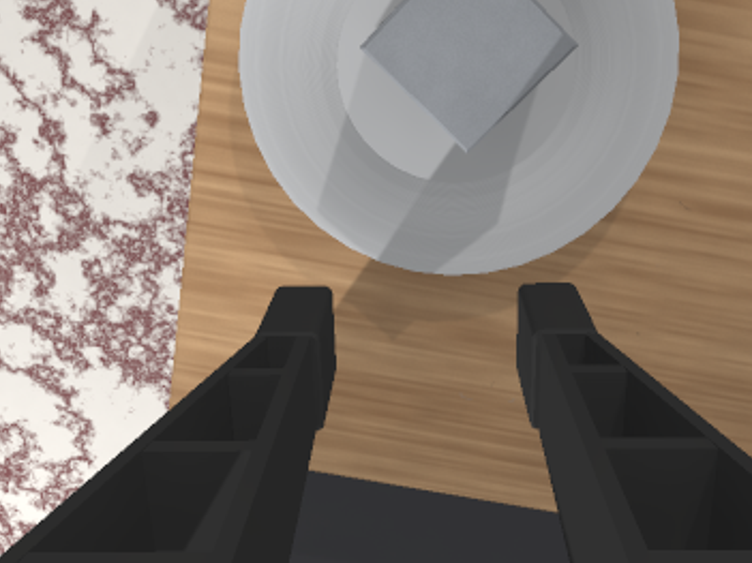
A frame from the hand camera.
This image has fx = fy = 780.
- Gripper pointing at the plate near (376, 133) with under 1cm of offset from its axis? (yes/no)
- no
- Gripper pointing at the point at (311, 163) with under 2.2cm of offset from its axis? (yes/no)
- no
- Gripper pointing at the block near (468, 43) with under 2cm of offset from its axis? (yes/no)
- no
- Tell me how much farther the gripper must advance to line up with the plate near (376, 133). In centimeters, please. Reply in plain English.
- Projected onto the approach axis, the distance from the fingertips to the plate near (376, 133) comes to 21.3cm.
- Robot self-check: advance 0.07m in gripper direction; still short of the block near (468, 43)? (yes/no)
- yes
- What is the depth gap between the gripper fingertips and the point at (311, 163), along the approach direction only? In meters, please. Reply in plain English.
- The axial distance from the jaws to the point at (311, 163) is 0.204m.
